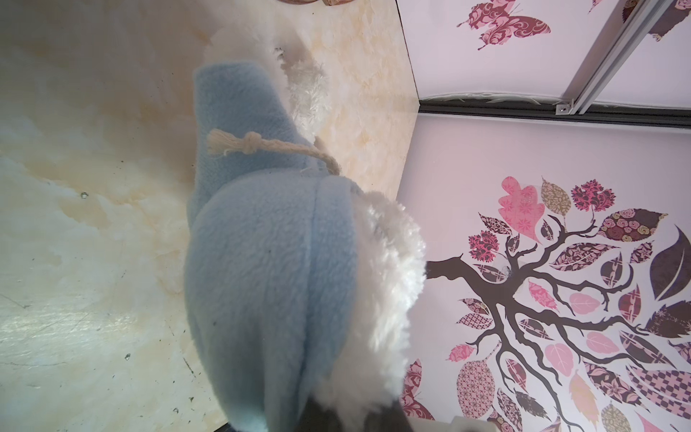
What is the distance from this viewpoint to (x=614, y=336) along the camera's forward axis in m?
0.562

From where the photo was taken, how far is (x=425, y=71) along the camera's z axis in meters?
0.714

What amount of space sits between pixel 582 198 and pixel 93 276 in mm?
927

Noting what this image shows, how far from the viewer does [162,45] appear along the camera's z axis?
172 millimetres

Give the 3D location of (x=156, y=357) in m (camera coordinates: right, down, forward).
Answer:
(-0.169, 0.125, 0.212)

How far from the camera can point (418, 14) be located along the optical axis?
552mm

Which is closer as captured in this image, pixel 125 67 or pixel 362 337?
pixel 362 337

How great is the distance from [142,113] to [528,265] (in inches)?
32.52

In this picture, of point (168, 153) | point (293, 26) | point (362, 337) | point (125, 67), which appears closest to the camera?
point (362, 337)

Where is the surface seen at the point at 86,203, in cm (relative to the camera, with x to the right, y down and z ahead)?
(-16.8, -0.1, 15.4)

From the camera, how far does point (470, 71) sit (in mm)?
693

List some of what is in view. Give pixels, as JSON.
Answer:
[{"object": "light blue fleece shirt", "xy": [269, 280]}]

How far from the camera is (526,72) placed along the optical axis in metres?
0.644

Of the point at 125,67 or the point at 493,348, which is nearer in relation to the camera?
the point at 125,67

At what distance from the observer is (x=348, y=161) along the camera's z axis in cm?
44.8

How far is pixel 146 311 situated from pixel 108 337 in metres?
0.024

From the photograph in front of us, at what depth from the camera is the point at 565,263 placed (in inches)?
24.58

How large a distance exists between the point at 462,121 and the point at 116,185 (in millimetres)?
872
